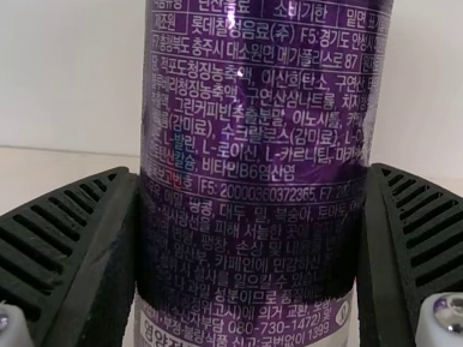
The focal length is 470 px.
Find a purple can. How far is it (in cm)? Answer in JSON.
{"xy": [257, 96], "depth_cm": 8.8}
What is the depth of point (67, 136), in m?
0.236
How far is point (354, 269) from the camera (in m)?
0.110
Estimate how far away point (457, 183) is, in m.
0.265
